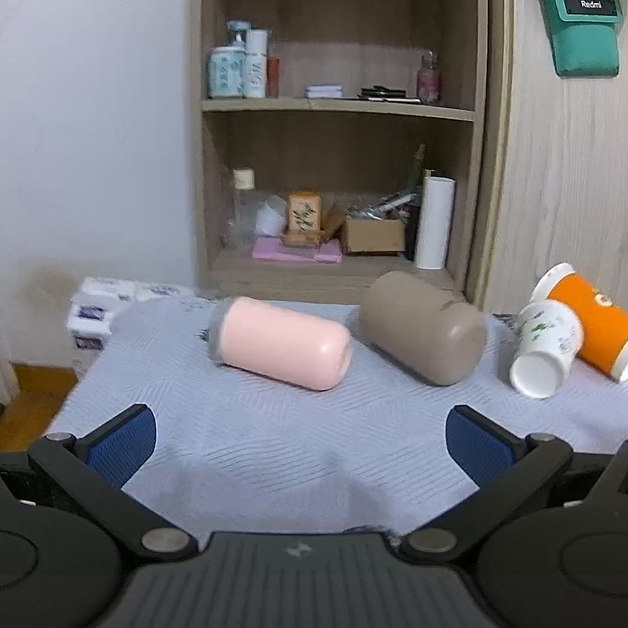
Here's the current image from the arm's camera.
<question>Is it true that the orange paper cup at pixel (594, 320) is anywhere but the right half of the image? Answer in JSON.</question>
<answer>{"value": "no"}</answer>
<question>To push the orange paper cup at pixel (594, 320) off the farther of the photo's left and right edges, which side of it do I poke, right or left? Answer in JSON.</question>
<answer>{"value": "right"}</answer>
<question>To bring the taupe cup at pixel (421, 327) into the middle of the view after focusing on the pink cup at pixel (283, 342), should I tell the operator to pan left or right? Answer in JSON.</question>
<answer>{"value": "right"}</answer>
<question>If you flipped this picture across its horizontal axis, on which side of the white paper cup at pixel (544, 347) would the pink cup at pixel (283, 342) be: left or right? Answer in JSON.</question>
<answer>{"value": "left"}</answer>
